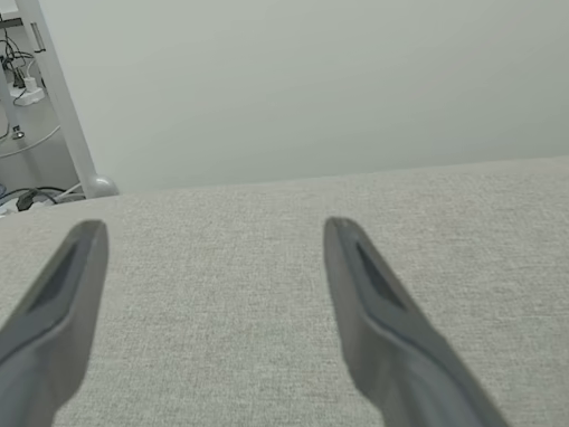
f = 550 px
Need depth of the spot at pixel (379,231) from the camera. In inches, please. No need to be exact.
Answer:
about 13 inches
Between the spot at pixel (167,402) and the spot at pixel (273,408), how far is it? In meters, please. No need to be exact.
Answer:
about 0.05 meters
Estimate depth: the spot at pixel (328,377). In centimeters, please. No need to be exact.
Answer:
about 25 centimeters
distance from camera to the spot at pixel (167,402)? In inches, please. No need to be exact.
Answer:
about 10 inches
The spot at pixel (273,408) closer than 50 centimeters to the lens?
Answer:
yes
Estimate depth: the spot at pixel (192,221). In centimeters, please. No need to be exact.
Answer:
about 38 centimeters
